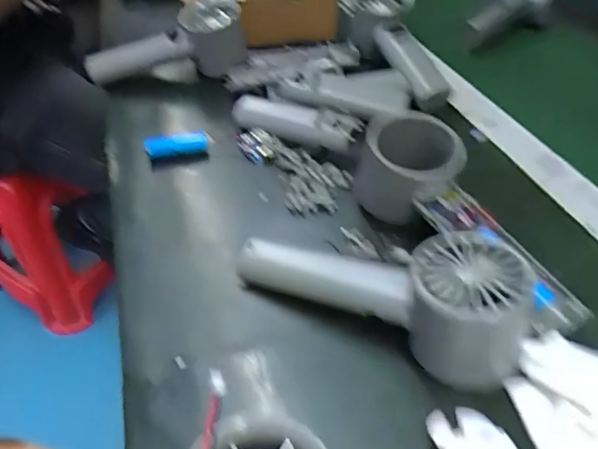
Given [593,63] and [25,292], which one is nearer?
[593,63]

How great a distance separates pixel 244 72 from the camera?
49.3 centimetres

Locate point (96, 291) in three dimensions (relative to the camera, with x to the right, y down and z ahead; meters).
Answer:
(-0.495, 0.164, 1.154)

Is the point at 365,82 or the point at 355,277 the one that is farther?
the point at 365,82

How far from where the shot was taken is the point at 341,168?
377 millimetres

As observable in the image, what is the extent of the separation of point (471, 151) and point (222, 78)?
0.818 feet

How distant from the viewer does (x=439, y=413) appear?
0.241m

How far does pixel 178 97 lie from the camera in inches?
19.31

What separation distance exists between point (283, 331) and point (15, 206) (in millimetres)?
884

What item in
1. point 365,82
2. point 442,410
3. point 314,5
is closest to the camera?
point 442,410

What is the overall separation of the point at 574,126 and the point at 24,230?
1.007m

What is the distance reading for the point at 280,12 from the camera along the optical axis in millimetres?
521

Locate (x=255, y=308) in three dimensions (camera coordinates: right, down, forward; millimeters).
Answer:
(-26, 51, 295)

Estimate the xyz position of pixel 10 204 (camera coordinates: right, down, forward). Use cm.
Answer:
(-58.7, -4.0, 95.1)

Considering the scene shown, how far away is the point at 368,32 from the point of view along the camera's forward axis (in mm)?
495

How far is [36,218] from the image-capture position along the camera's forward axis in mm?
968

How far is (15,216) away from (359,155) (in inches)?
34.13

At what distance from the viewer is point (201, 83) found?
0.492 metres

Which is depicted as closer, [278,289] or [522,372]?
[522,372]

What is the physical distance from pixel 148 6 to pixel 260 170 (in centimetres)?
41.7

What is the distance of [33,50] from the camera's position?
79.4 centimetres

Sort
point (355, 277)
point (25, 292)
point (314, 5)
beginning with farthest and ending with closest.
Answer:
point (25, 292)
point (314, 5)
point (355, 277)

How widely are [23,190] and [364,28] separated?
767 mm
